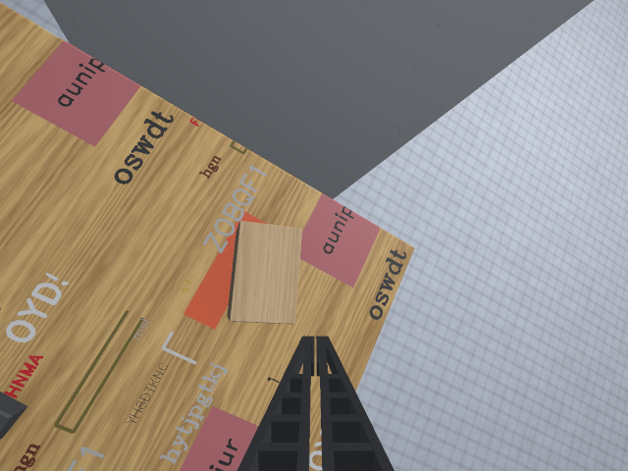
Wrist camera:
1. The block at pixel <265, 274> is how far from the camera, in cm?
21
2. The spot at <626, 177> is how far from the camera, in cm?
180
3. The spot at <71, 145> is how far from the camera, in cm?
24
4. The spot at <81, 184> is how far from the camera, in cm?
23
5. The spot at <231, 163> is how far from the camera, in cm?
26
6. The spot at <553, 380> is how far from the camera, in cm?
147
